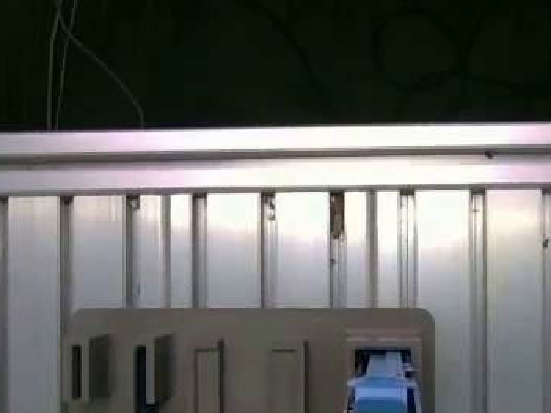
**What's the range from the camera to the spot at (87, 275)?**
about 377 millimetres

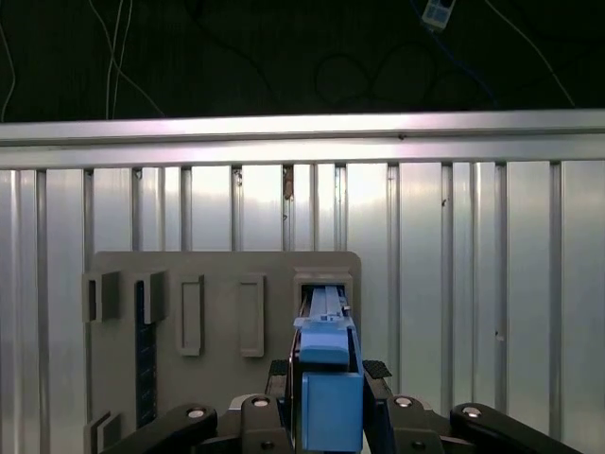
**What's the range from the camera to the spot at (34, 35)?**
about 1174 millimetres

